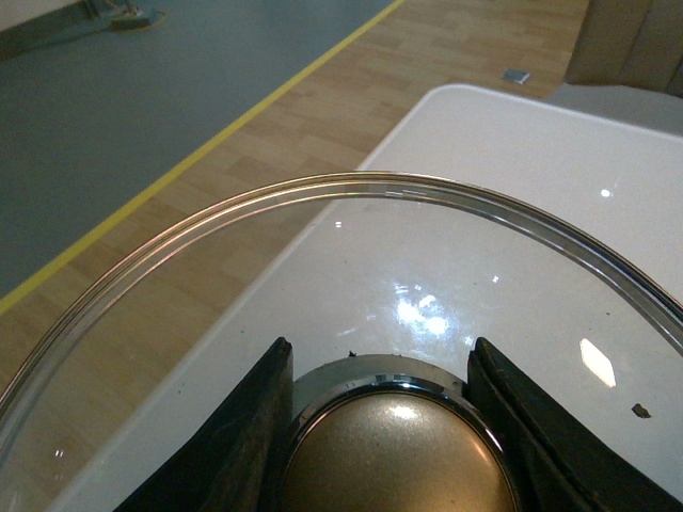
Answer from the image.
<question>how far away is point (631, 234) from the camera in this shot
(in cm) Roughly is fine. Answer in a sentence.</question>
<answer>In camera coordinates, point (631, 234) has a depth of 39cm.</answer>
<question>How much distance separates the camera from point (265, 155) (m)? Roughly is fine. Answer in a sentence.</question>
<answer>Looking through the camera, point (265, 155) is about 1.75m away.</answer>
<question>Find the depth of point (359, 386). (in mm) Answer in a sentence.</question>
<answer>In this image, the depth of point (359, 386) is roughly 79mm.</answer>
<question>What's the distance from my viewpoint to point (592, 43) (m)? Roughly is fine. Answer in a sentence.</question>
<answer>The estimated depth of point (592, 43) from the camera is 1.05m.</answer>
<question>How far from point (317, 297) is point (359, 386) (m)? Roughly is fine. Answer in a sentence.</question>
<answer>Point (317, 297) lies at a distance from point (359, 386) of about 0.28m.</answer>
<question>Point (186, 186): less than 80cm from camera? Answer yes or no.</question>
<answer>No.</answer>
